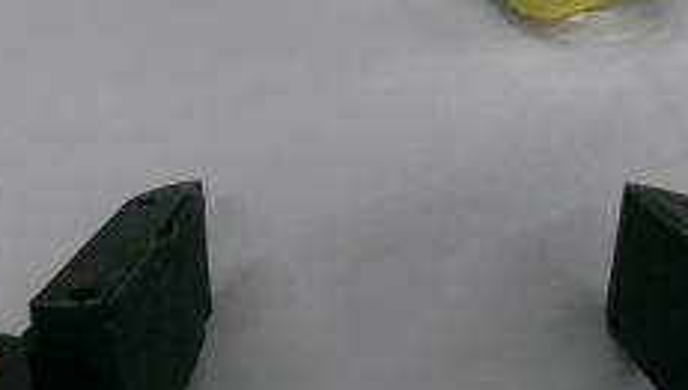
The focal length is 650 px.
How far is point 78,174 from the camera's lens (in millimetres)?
123

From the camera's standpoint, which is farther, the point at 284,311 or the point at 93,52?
the point at 93,52

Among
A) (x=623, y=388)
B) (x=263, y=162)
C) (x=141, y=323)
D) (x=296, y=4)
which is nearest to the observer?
(x=141, y=323)

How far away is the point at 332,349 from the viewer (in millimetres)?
106

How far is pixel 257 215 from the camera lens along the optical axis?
4.66 inches

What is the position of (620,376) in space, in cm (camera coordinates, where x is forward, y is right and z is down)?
(10.3, 4.4, 2.9)

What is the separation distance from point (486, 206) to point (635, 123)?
37mm

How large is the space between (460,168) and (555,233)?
0.02m

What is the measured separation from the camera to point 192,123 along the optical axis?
129 mm

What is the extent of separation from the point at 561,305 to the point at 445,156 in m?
0.04

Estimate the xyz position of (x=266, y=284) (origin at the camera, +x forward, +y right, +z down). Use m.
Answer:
(0.112, -0.013, 0.015)

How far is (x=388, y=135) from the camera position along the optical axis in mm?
127

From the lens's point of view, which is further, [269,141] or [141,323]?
[269,141]

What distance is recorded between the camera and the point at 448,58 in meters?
0.14

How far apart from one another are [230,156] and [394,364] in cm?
5.0

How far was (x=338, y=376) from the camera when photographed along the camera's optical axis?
0.340 feet

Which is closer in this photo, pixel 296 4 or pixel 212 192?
pixel 212 192

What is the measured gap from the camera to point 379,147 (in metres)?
0.12

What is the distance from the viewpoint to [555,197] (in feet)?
0.39

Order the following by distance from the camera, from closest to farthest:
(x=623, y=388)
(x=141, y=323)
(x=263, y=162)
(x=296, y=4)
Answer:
1. (x=141, y=323)
2. (x=623, y=388)
3. (x=263, y=162)
4. (x=296, y=4)

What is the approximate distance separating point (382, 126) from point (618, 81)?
0.05 m

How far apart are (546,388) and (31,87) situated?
4.52 inches

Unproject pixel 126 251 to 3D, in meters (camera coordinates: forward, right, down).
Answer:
(0.073, -0.025, 0.006)
